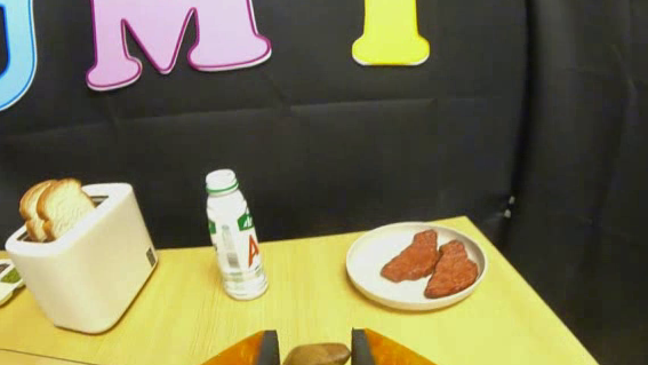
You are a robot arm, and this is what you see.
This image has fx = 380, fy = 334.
The point at x=424, y=64 lies at roughly 686 millimetres from the camera.
The range from the camera to the small bottle at x=236, y=237 is 451 millimetres.
From the viewpoint of this photo, the point at x=575, y=349 is 312 millimetres away.
